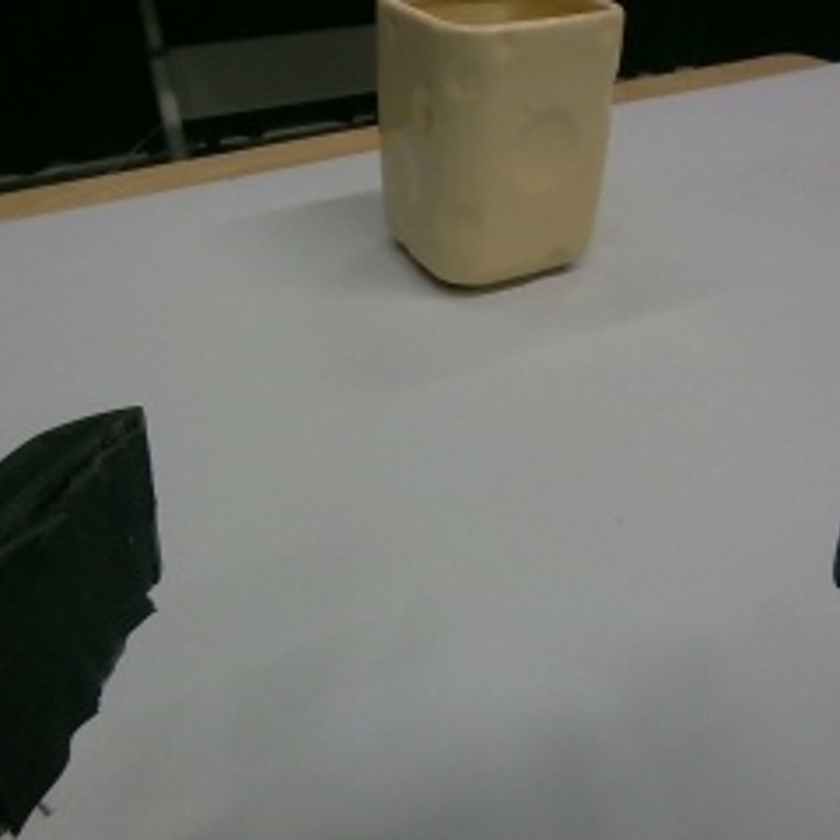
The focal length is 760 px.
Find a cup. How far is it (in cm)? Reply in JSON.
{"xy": [498, 141], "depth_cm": 29.7}
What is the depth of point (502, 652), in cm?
20.2
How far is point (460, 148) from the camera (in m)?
0.299
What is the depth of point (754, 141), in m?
0.494
